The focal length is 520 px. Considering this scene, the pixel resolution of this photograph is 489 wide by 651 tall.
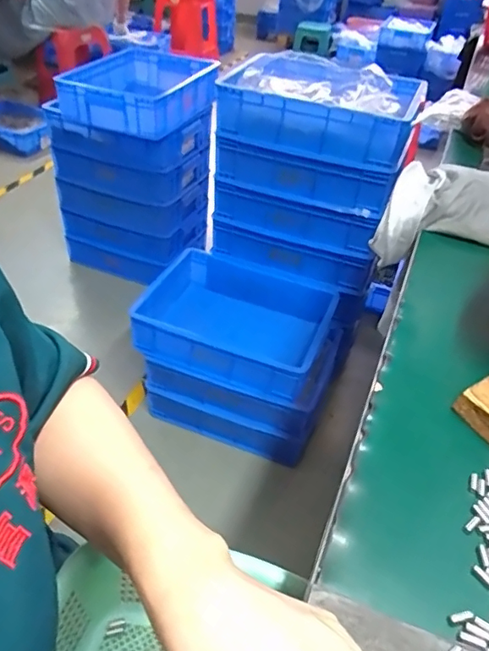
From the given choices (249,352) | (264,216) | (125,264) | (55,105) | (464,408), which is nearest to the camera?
(464,408)

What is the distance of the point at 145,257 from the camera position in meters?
1.587

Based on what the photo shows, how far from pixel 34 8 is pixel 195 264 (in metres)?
1.801

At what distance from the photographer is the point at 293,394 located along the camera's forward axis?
1064 millimetres

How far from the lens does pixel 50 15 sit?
2.325 meters

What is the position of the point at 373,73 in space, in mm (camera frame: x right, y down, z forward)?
(273, -532, 1105)

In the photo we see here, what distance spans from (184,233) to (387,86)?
792mm

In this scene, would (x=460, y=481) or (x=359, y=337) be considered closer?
(x=460, y=481)

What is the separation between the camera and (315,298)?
126.3 cm

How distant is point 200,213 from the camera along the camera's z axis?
170.8cm

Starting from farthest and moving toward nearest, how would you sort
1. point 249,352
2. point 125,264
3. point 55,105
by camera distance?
point 125,264 → point 55,105 → point 249,352

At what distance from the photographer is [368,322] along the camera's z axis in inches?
67.51

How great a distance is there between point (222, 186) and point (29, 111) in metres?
1.791

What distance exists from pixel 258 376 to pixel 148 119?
0.688m

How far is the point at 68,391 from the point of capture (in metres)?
0.341

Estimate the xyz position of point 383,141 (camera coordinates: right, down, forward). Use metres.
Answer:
(0.273, -0.360, 1.023)

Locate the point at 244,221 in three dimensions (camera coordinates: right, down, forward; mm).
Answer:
(-1, -246, 1240)

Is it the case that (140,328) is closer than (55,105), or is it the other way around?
(140,328)

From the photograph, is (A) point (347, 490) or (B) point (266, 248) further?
(B) point (266, 248)

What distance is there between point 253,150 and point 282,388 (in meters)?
0.513

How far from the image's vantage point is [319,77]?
4.071ft

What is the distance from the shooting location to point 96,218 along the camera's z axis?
5.229ft

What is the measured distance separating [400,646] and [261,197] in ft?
3.390
